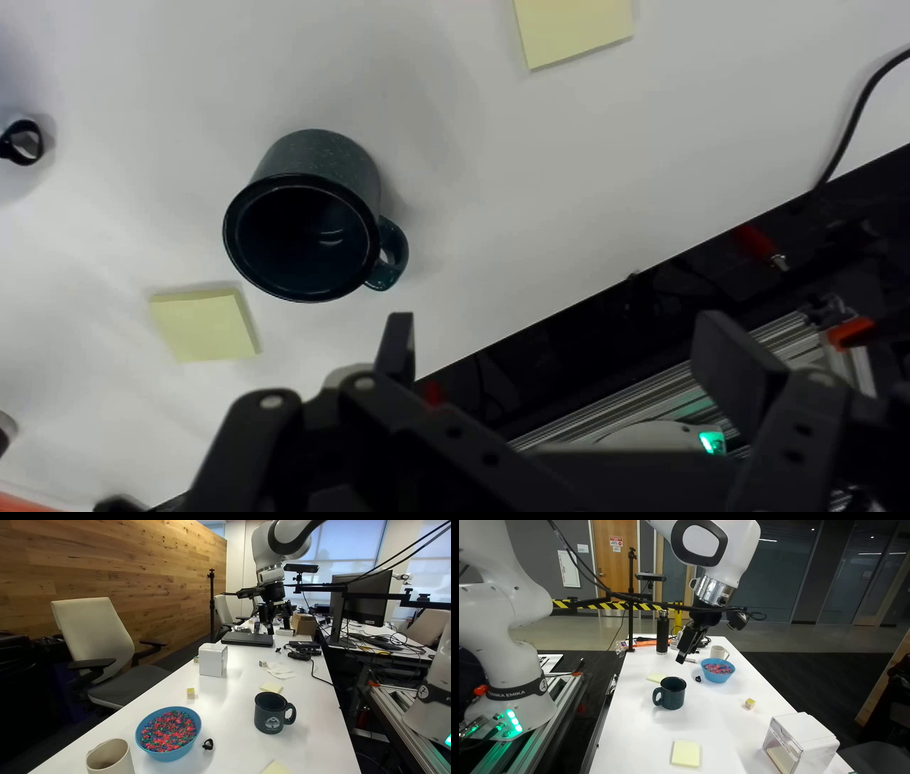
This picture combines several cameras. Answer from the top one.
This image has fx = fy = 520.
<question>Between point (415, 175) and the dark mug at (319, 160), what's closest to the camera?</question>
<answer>I'd say the dark mug at (319, 160).</answer>
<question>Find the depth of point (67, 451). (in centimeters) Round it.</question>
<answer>It's 55 cm away.</answer>
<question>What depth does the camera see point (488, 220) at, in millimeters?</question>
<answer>That's 446 mm.</answer>
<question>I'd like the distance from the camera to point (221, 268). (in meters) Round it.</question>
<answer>It's about 0.45 m away.</answer>
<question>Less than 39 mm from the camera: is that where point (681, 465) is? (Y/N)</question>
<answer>N</answer>
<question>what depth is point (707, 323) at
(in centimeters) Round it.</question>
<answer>Roughly 15 cm from the viewpoint.</answer>
